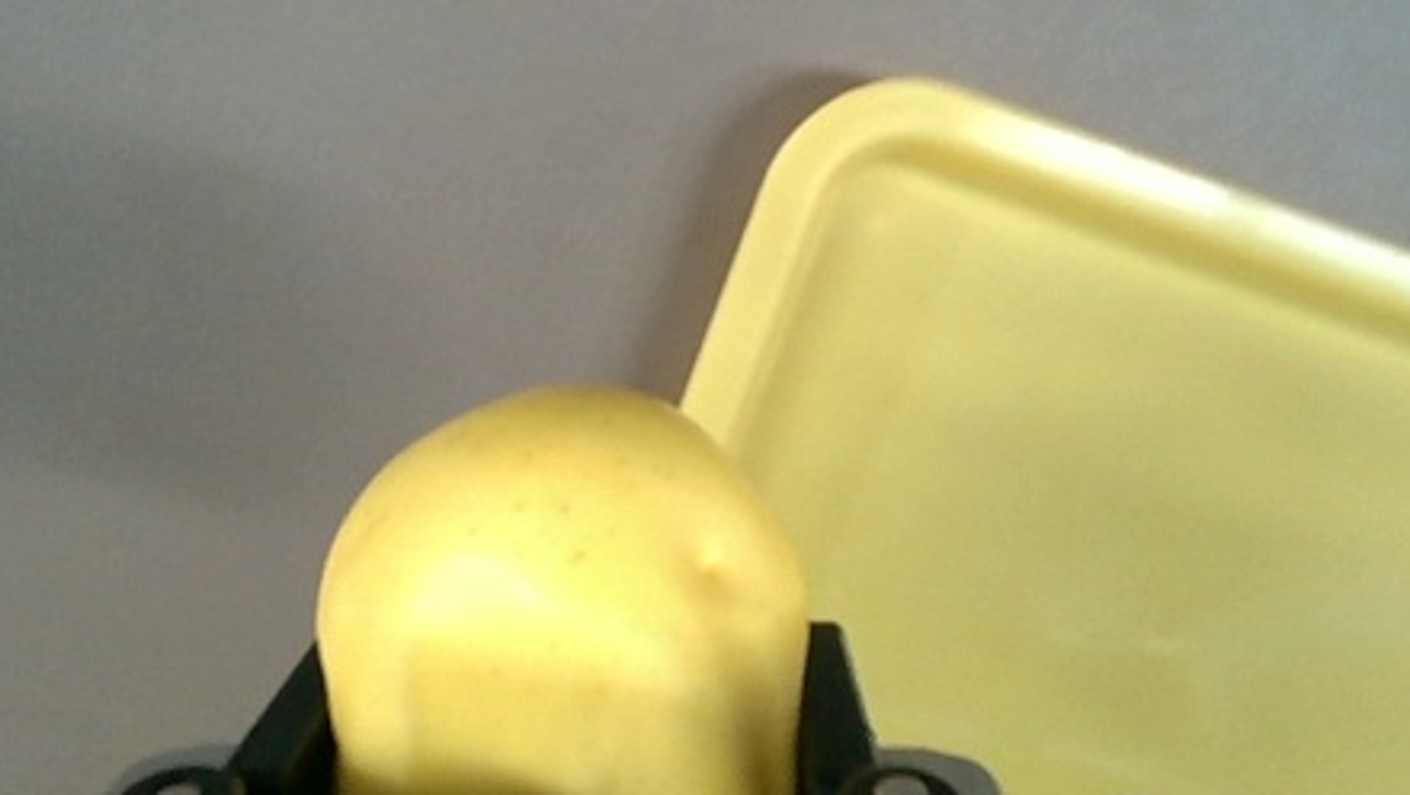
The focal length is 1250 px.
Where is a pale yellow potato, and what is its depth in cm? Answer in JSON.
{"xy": [562, 617], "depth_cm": 13.4}
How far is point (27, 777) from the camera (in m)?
0.373
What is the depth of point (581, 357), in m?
0.344
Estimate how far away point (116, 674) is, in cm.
36.6
